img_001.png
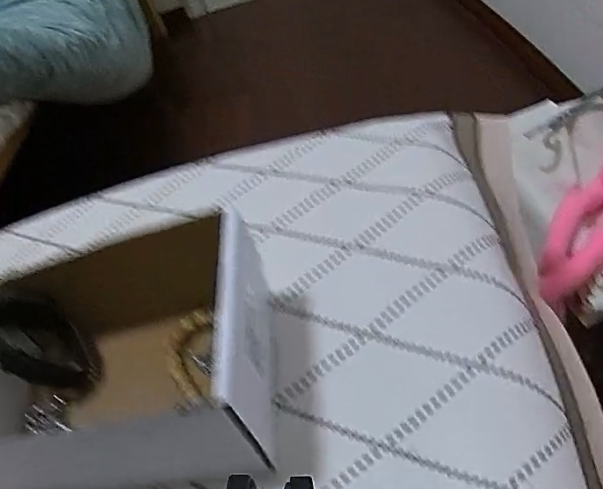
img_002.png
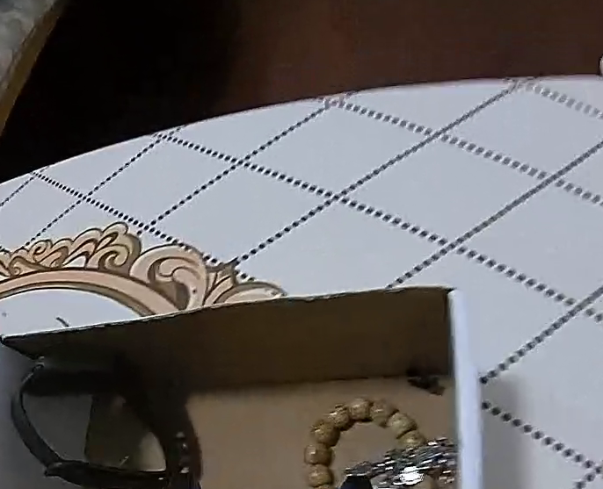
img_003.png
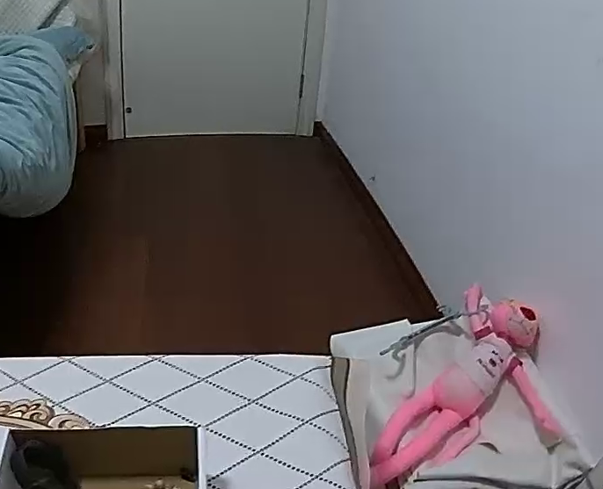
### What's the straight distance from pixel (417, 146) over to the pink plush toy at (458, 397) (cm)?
79

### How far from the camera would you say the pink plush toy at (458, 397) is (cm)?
89

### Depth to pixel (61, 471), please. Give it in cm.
42

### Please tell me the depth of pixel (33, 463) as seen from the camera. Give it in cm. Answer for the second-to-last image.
19

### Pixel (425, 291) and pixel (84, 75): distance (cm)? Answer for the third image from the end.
96

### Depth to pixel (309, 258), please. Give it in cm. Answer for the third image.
163

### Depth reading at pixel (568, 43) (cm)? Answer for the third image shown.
81

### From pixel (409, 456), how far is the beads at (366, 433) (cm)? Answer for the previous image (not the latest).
2

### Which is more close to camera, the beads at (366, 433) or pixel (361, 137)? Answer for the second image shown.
beads at (366, 433)

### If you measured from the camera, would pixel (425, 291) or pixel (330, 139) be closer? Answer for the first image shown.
pixel (425, 291)

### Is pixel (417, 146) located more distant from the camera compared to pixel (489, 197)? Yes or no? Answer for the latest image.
yes

